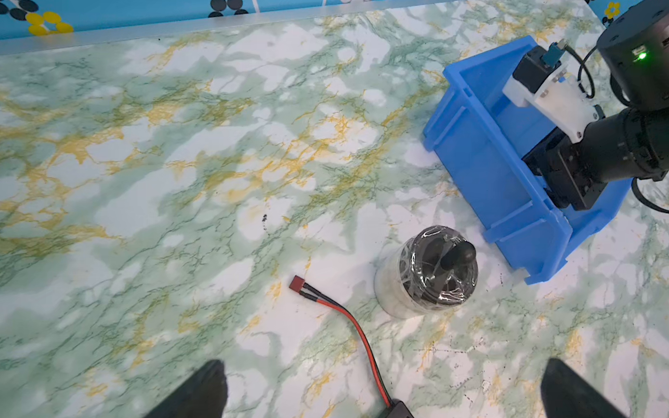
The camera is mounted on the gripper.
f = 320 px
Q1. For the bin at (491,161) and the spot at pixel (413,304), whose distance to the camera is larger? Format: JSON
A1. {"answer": "bin at (491,161)"}

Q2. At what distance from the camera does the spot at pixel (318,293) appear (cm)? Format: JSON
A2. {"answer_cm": 33.9}

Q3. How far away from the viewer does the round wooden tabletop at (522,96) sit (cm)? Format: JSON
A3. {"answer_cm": null}

